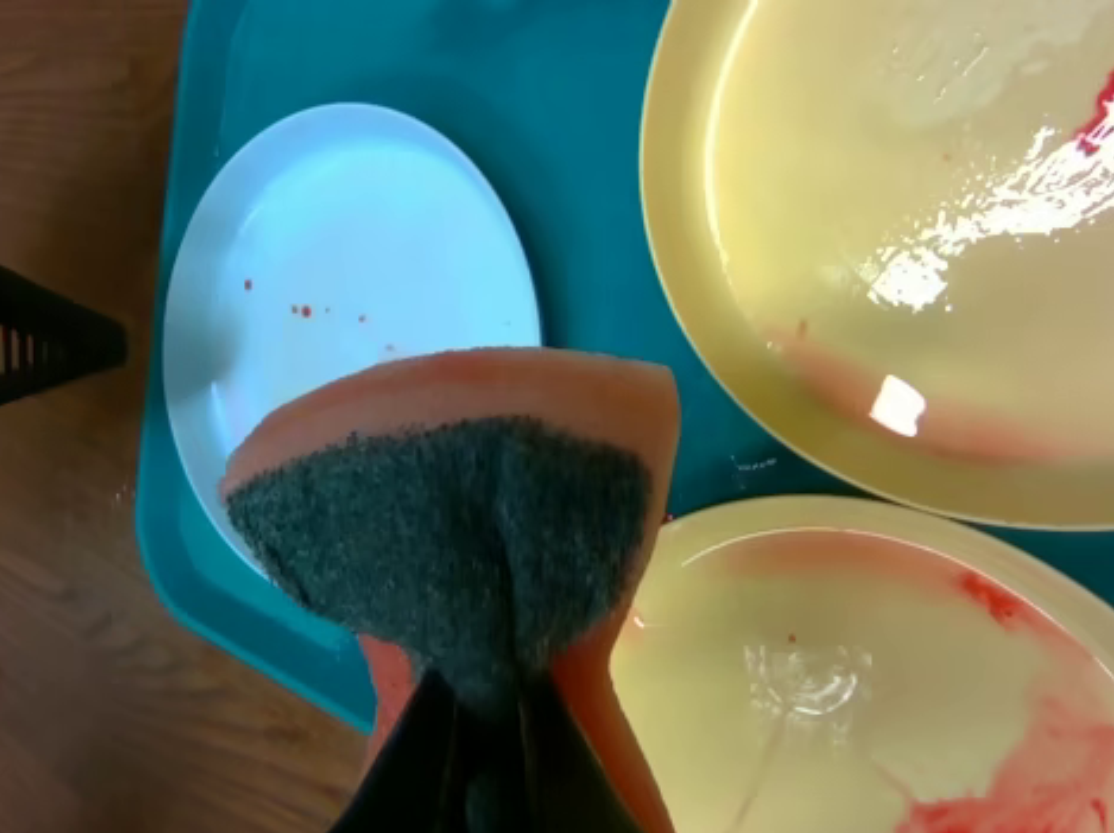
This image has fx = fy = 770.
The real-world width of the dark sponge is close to 3.7 centimeters.
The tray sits 26.3 centimeters from the camera.
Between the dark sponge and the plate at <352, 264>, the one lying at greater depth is the plate.
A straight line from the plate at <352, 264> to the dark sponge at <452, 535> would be 23.4 centimeters long.
